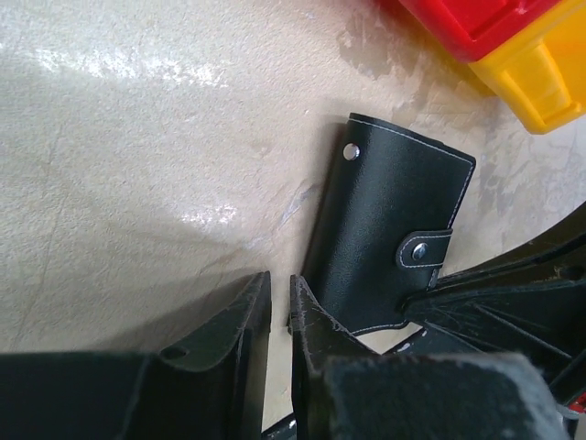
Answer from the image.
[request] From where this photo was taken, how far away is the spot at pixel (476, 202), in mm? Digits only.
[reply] 273
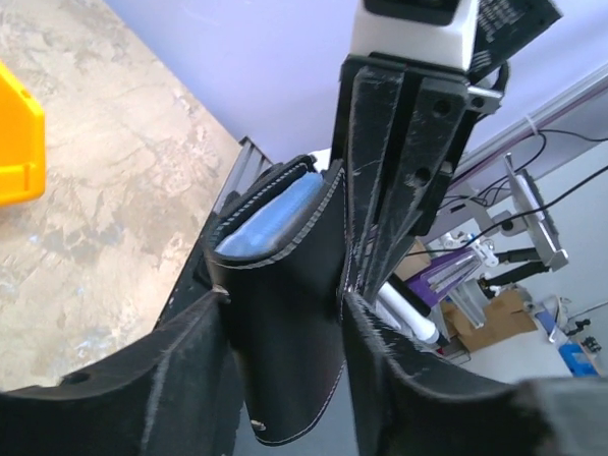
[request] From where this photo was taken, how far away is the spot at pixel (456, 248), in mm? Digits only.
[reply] 937
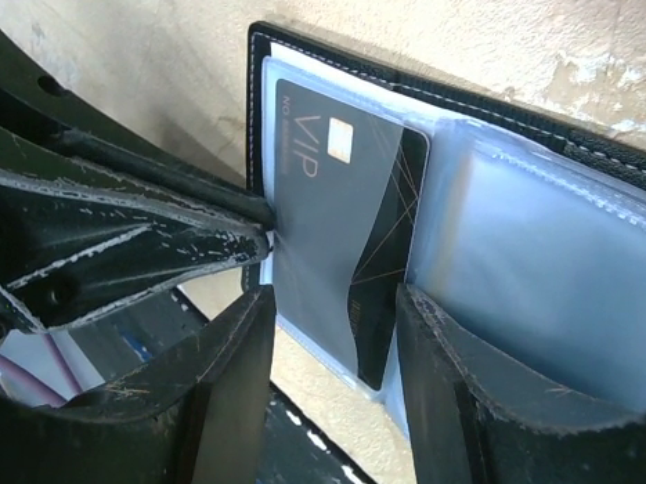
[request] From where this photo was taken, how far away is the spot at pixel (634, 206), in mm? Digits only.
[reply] 101
